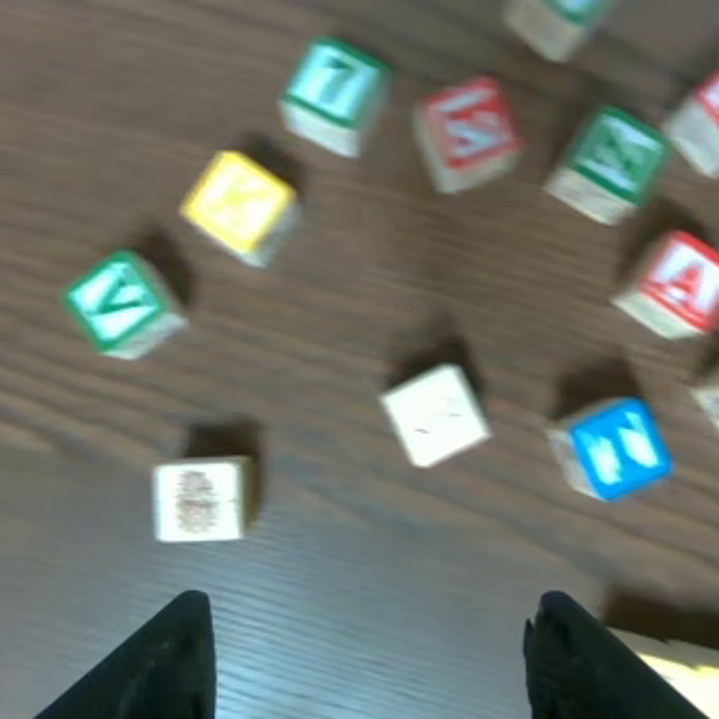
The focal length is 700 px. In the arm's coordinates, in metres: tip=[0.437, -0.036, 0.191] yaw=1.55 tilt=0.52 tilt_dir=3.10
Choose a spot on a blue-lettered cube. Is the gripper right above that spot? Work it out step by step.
Blue-lettered cube: pixel (610, 451)
Where the gripper would land: (354, 496)
Offset right in the image ≈ 0.097 m
Offset up in the image ≈ 0.020 m
Image right, in the arm's axes = (cos(yaw), sin(yaw)) = (cos(1.55), sin(1.55)) = (0.021, 1.000)
Image up, in the arm's axes = (-sin(yaw), cos(yaw)) = (-1.000, 0.021)
Move = offset right × image right + offset up × image up = 0.097 × (0.021, 1.000) + 0.020 × (-1.000, 0.021) = (-0.018, 0.097) m
New position = tip + move = (0.437, -0.036) + (-0.018, 0.097) = (0.419, 0.061) m
Length of the move = √((-0.018)² + 0.097²) = 0.099 m
Lined up (within 0.02 m)? 0.099 ≥ 0.02, so no
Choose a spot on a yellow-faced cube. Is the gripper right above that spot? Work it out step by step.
Yellow-faced cube: pixel (239, 207)
Where the gripper would land: (354, 496)
Offset right in the image ≈ -0.045 m
Offset up in the image ≈ 0.112 m
Image right, in the arm's axes = (cos(yaw), sin(yaw)) = (cos(1.55), sin(1.55)) = (0.021, 1.000)
Image up, in the arm's axes = (-sin(yaw), cos(yaw)) = (-1.000, 0.021)
Move = offset right × image right + offset up × image up = -0.045 × (0.021, 1.000) + 0.112 × (-1.000, 0.021) = (-0.113, -0.043) m
New position = tip + move = (0.437, -0.036) + (-0.113, -0.043) = (0.324, -0.079) m
Length of the move = √((-0.113)² + (-0.043)²) = 0.121 m
Lined up (within 0.02 m)? 0.121 ≥ 0.02, so no
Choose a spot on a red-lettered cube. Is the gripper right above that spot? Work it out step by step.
Red-lettered cube: pixel (462, 119)
Where the gripper would land: (354, 496)
Offset right in the image ≈ 0.040 m
Offset up in the image ≈ 0.147 m
Image right, in the arm's axes = (cos(yaw), sin(yaw)) = (cos(1.55), sin(1.55)) = (0.021, 1.000)
Image up, in the arm's axes = (-sin(yaw), cos(yaw)) = (-1.000, 0.021)
Move = offset right × image right + offset up × image up = 0.040 × (0.021, 1.000) + 0.147 × (-1.000, 0.021) = (-0.146, 0.043) m
New position = tip + move = (0.437, -0.036) + (-0.146, 0.043) = (0.291, 0.007) m
Length of the move = √((-0.146)² + 0.043²) = 0.152 m
Lined up (within 0.02 m)? 0.152 ≥ 0.02, so no
